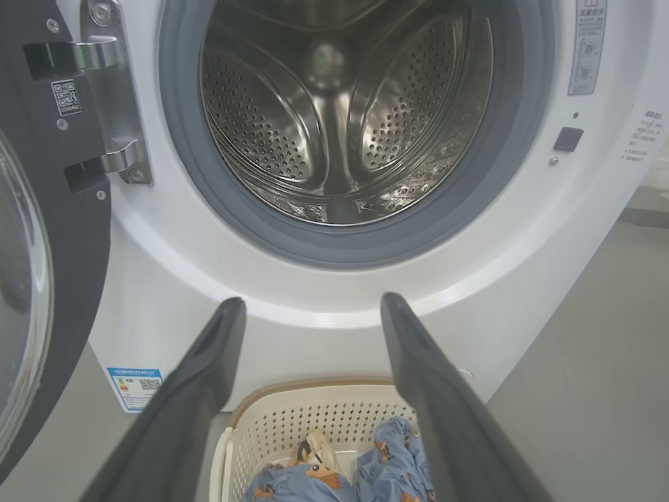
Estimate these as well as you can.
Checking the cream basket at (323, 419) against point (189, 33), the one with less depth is point (189, 33).
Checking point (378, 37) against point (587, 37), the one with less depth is point (587, 37).
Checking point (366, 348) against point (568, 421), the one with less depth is point (366, 348).
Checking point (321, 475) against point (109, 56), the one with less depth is point (109, 56).
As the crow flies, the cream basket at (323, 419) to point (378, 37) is 57.3 centimeters.
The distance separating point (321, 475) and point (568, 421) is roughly 45.1 centimeters.
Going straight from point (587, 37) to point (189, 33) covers 30.3 centimeters.
